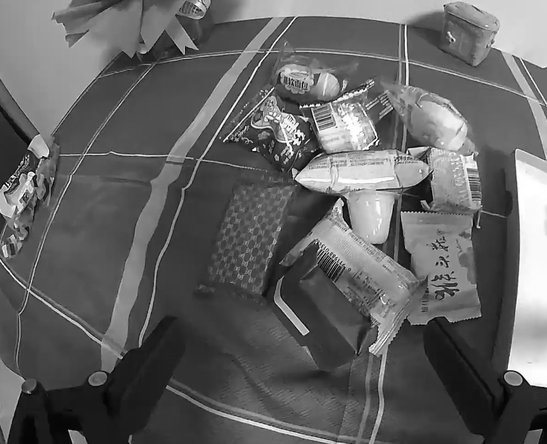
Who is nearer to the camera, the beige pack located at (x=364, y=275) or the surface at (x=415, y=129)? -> the beige pack located at (x=364, y=275)
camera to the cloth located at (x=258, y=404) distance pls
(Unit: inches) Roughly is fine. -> 7 inches
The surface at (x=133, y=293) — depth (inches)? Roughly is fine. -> 9 inches
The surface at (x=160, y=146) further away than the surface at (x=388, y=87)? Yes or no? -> yes
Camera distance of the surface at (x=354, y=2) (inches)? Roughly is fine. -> 15 inches
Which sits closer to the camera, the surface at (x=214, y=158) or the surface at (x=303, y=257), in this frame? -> the surface at (x=303, y=257)
